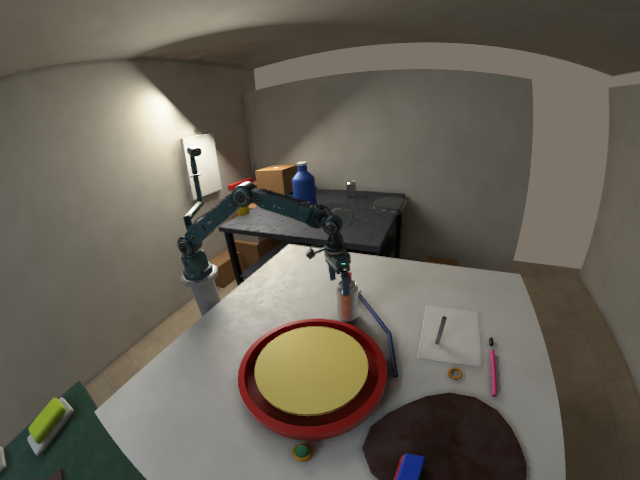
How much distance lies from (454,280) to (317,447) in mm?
916

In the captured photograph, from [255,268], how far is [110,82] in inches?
80.11

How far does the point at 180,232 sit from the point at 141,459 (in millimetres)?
2092

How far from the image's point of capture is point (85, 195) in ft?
4.238

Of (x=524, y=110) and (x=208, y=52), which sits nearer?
(x=524, y=110)

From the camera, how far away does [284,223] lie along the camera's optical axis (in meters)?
1.856

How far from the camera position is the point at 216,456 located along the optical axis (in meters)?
0.448

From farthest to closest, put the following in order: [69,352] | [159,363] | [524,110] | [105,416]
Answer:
[524,110] → [69,352] → [159,363] → [105,416]

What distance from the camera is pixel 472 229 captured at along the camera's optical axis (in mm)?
2219

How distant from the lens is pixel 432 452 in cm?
41.9

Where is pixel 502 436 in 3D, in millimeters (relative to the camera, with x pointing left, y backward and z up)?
(-459, -395, -495)

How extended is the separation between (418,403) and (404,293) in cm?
52.9

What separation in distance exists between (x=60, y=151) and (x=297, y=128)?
2239 mm

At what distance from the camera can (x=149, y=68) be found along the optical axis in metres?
1.508

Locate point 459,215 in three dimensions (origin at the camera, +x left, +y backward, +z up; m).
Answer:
(-1.345, -2.228, 0.236)

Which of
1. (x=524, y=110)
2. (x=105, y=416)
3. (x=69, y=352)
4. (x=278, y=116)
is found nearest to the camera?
(x=105, y=416)

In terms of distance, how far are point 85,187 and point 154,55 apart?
1.221 m

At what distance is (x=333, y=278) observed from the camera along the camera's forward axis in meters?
0.945

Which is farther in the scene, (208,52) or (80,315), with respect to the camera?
(208,52)

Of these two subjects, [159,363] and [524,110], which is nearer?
[159,363]

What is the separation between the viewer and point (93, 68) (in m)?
1.063

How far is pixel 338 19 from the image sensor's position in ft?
4.762

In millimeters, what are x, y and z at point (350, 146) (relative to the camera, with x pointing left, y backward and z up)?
(-301, -2419, 923)
